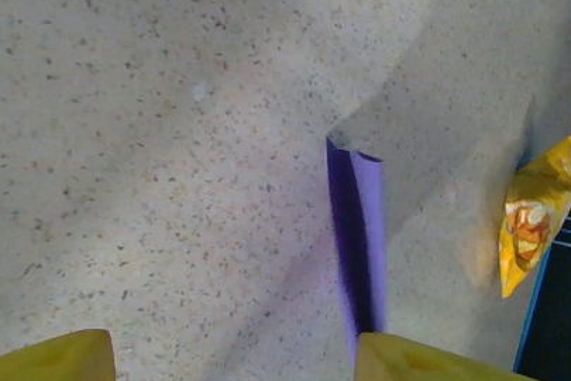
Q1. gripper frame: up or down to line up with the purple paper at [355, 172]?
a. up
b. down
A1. b

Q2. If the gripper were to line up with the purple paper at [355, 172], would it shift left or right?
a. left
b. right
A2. b

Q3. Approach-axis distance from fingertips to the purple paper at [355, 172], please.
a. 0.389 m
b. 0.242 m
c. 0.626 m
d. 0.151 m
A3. b

